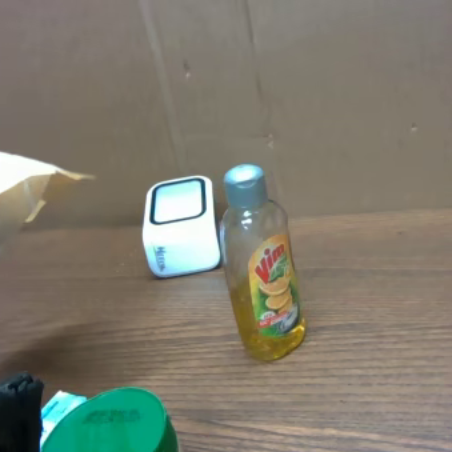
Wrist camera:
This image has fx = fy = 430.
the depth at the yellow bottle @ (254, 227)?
330 millimetres.

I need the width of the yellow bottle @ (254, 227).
55 millimetres.

